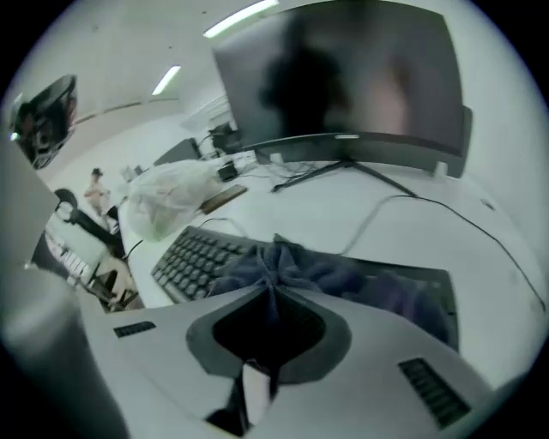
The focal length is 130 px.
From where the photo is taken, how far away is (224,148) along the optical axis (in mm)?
1604

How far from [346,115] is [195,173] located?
0.420 meters

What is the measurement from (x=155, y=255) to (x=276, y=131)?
1.417ft

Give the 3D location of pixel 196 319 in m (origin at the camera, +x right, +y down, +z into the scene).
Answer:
(-0.040, 0.052, 0.052)

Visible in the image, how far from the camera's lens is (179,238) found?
22.9cm

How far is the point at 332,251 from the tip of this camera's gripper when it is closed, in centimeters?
10.5

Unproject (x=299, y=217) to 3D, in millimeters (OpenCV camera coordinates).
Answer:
(47, -7, 235)

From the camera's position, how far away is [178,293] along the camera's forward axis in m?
0.140

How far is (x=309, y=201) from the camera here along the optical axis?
26.6cm

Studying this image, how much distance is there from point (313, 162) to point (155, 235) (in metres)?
0.540

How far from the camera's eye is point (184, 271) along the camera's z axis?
16.5 centimetres

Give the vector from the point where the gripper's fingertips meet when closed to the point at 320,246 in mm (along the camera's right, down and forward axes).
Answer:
(73, -17, 70)

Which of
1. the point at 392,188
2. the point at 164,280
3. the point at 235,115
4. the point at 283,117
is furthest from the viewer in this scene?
the point at 235,115

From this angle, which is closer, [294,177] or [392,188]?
[392,188]

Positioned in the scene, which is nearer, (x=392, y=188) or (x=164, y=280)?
(x=164, y=280)

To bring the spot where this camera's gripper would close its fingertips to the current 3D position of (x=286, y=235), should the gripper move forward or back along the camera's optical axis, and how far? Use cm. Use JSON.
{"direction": "forward", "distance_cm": 10.1}

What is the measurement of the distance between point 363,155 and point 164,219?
0.614 metres

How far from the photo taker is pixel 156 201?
10.61 inches

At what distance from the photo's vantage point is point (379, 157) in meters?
0.320

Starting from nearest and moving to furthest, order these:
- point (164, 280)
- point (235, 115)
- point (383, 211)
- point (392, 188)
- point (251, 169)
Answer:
point (164, 280) → point (383, 211) → point (392, 188) → point (235, 115) → point (251, 169)

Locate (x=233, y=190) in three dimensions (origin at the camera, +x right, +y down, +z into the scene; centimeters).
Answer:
(-12.5, -9.4, 38.6)

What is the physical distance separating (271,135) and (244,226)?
256 millimetres

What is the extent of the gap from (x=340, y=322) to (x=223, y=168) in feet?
1.885

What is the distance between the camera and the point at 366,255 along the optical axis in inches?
5.77

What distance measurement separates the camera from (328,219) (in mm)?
214

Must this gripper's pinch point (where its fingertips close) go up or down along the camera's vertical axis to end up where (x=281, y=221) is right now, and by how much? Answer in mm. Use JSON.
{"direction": "up", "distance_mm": 52}

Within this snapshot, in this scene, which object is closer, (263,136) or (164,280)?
(164,280)
